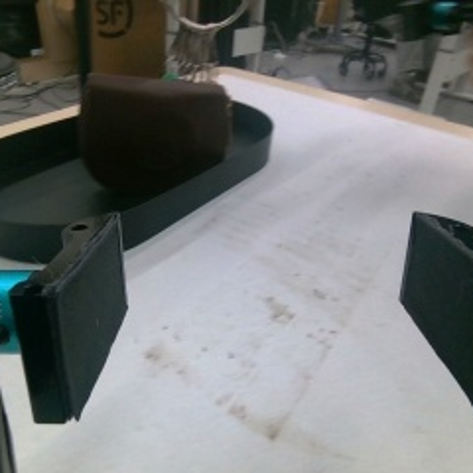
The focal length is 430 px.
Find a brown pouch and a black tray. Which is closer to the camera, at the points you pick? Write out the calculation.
Brown pouch: at (154, 123), depth ≈ 30.3 cm
Black tray: at (28, 190), depth ≈ 33.6 cm
Comparison: 30.3 < 33.6
Closer to the camera: brown pouch
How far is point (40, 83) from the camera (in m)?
2.474
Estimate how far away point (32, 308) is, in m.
0.071
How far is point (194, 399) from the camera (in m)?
0.197
